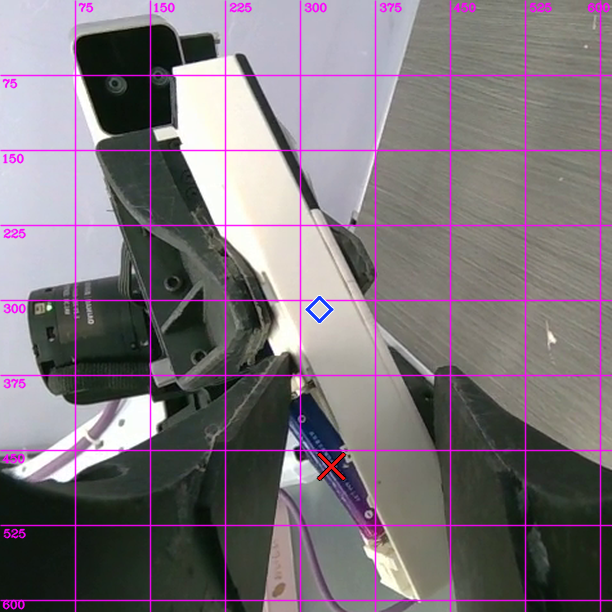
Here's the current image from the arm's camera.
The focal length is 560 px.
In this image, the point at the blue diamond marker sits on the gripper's left.
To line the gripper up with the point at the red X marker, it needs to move 0.007 metres to the left.
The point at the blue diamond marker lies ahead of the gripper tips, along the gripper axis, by 0.007 metres.
